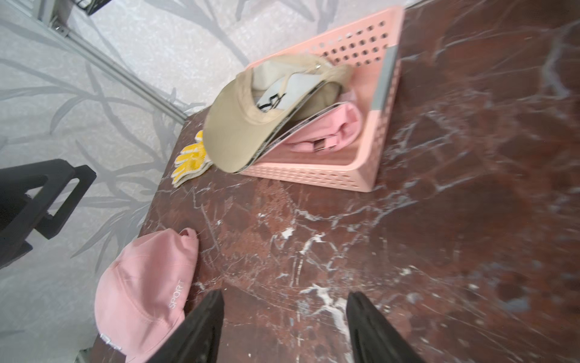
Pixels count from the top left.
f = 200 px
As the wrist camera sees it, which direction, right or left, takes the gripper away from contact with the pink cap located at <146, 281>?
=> right
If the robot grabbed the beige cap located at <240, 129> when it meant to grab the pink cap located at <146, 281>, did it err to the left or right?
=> right
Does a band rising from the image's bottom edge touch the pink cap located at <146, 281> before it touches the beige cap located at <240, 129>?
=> yes
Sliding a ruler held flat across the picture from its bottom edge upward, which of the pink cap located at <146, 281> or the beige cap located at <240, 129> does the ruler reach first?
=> the pink cap
